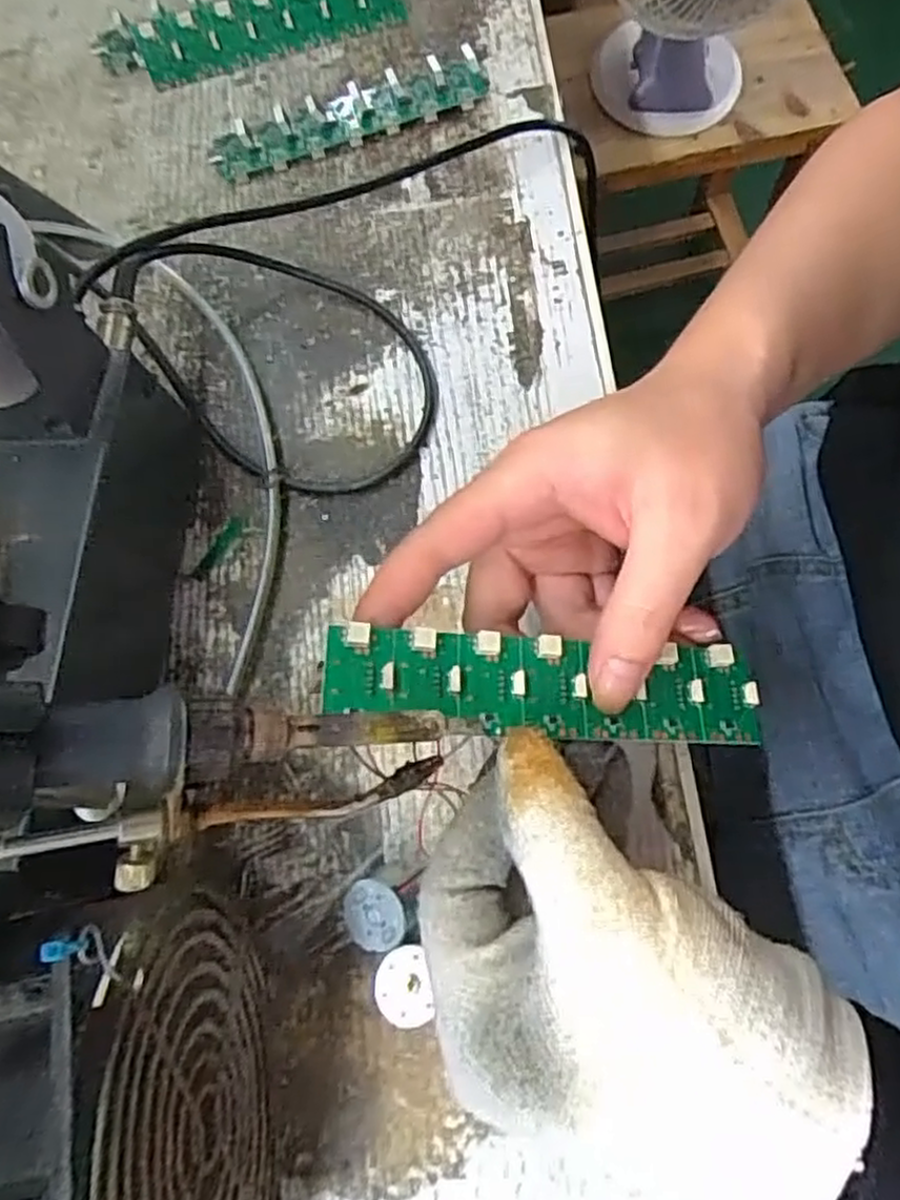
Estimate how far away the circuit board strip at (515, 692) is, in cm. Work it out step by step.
Opposite edges: (322, 673), (758, 698)
True size: about 13.4 cm
Size in pixels = sqrt((758 - 322)^2 + (698 - 673)^2) = 437 px
Focal length: about 780 px
Depth = focal length * true size / size in pixels = 780 * 13.4 / 437 = 23.9 cm
